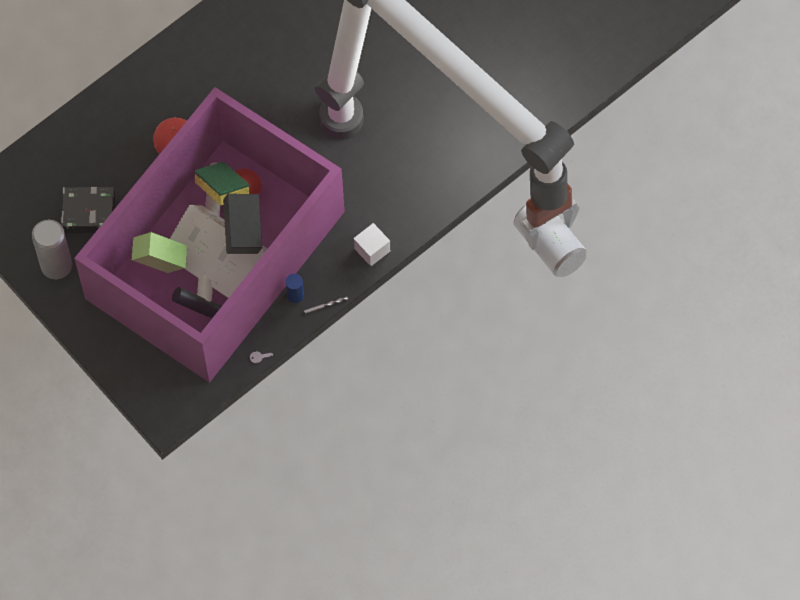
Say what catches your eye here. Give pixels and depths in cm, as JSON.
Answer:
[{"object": "block", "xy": [159, 252], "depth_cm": 529.9}, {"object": "cube", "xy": [372, 244], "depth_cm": 539.8}]

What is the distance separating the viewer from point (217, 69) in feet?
18.298

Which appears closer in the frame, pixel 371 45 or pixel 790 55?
pixel 371 45

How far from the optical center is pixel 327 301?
5405 mm

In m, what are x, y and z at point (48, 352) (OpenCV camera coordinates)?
(-0.687, 0.103, 6.326)

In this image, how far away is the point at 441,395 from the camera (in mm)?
6279

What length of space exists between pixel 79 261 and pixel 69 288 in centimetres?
17.6

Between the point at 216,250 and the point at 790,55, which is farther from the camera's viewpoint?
the point at 790,55

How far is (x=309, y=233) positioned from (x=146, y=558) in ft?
3.448

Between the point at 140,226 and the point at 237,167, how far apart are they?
21.1 cm

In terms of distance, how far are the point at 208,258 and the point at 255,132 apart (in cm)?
22.6

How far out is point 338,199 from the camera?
5397mm

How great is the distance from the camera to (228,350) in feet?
17.523

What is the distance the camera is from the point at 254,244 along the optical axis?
5298 mm

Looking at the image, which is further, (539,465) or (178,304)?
(539,465)

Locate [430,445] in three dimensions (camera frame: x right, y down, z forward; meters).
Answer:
(0.059, 0.280, 6.239)

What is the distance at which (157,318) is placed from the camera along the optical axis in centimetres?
523.8

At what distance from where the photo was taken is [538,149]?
4.989m
